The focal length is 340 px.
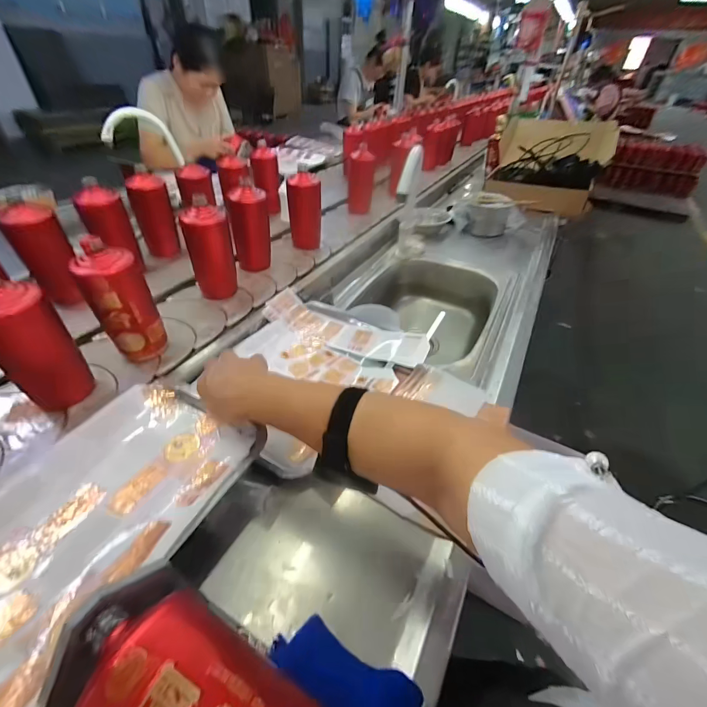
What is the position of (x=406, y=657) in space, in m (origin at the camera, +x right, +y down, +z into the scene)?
(0.048, 0.273, 0.303)

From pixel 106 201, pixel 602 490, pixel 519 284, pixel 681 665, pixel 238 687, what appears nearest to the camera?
pixel 681 665

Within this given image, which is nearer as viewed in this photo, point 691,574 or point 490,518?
point 691,574

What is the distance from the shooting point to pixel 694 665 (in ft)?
0.359

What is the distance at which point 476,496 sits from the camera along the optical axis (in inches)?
8.41

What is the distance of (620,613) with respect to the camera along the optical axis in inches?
5.26

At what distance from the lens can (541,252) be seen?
932 mm

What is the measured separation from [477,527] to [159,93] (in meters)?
1.730

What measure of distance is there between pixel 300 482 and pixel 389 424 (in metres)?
0.215

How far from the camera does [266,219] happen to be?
2.446ft

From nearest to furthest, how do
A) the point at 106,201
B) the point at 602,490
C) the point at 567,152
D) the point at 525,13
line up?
the point at 602,490 < the point at 106,201 < the point at 567,152 < the point at 525,13

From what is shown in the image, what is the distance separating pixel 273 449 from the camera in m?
0.450

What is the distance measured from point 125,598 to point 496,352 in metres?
0.606

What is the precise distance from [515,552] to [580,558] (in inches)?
1.26

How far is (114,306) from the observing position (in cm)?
48.5

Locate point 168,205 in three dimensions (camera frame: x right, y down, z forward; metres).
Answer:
(-0.445, -0.356, 0.811)

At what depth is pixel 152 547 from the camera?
0.323m

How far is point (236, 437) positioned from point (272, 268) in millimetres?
500

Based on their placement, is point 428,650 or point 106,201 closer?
point 428,650

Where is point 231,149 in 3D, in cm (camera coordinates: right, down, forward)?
(-49.3, -82.1, 136.2)

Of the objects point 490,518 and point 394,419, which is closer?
point 490,518

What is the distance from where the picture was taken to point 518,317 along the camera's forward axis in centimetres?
71.7

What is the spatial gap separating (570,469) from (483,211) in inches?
37.68
